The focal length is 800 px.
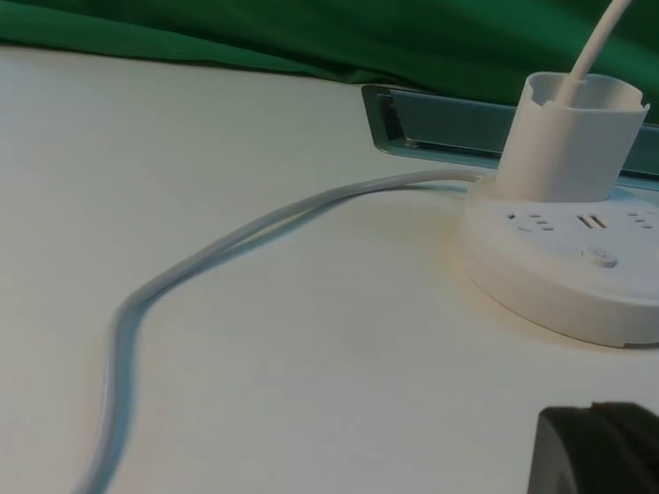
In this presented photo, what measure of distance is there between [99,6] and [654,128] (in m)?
0.431

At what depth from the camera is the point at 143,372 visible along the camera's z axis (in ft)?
1.079

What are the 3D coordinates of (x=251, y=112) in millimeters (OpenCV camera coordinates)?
(-54, -92, 552)

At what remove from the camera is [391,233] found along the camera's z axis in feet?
1.492

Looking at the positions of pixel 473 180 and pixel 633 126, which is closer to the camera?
pixel 633 126

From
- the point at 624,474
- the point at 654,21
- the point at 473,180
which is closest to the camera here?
the point at 624,474

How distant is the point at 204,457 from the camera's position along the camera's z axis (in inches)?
11.71

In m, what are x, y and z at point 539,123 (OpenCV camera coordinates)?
(0.109, -0.064, 0.428)

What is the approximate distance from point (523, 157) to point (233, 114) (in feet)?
0.665

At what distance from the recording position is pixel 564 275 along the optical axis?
0.395 metres

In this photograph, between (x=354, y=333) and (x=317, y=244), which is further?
(x=317, y=244)

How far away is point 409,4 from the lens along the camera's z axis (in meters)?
0.595

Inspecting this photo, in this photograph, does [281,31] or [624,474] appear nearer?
[624,474]

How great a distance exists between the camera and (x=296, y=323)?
0.374 metres

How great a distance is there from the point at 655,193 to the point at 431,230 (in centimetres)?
18.6

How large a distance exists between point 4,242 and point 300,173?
0.602ft

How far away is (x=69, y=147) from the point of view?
470 millimetres

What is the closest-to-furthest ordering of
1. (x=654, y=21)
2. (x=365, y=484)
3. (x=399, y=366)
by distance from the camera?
(x=365, y=484) < (x=399, y=366) < (x=654, y=21)

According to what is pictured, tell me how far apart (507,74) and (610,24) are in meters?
0.211

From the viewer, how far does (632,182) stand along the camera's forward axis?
0.562m

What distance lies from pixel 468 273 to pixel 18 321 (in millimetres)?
226

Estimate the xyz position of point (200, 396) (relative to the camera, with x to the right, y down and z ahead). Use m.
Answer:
(-0.052, 0.061, 0.323)

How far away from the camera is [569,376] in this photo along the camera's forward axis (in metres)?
0.378
